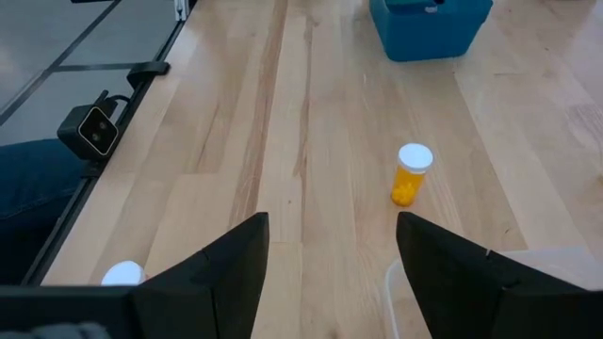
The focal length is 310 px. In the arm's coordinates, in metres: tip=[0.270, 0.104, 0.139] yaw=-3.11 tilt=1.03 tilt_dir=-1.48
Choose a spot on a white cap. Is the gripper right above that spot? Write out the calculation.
White cap: at (415, 156)
Going straight down, the gripper lands at: (339, 320)
Gap right in the picture ~ 0.068 m
Gap up in the picture ~ 0.105 m
Picture right, in the arm's axes = (cos(yaw), sin(yaw)) = (cos(-3.11), sin(-3.11)) = (-1.000, -0.032)
Picture up, in the arm's axes = (-sin(yaw), cos(yaw)) = (0.032, -1.000)
Move = gap right * picture right + gap up * picture up = 0.068 * (-1.000, -0.032) + 0.105 * (0.032, -1.000) = (-0.065, -0.107) m
Goal = tip + move = (0.270, 0.104) + (-0.065, -0.107) = (0.205, -0.003) m
Distance to move = sqrt((-0.065)**2 + (-0.107)**2) = 0.125 m
Lined up (within 0.02 m)? 0.125 >= 0.02, so no
